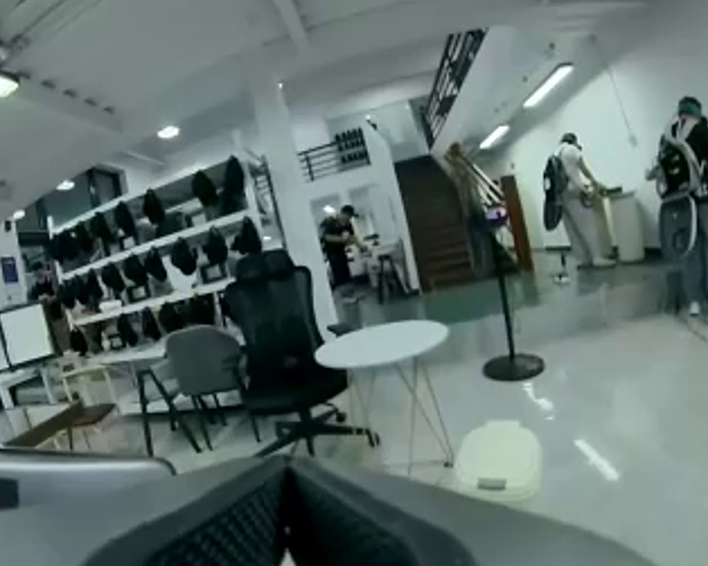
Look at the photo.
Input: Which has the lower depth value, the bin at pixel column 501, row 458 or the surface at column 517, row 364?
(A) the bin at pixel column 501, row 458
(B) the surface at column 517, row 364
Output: (A)
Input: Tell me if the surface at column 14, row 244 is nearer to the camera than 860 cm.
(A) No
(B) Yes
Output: (B)
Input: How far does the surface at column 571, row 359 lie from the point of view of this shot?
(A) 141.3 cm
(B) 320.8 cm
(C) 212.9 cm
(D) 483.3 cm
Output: (C)
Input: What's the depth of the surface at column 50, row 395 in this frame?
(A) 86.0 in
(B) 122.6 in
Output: (A)
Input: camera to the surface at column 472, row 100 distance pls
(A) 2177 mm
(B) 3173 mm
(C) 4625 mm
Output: (C)
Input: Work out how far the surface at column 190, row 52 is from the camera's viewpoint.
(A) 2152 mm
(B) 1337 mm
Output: (A)
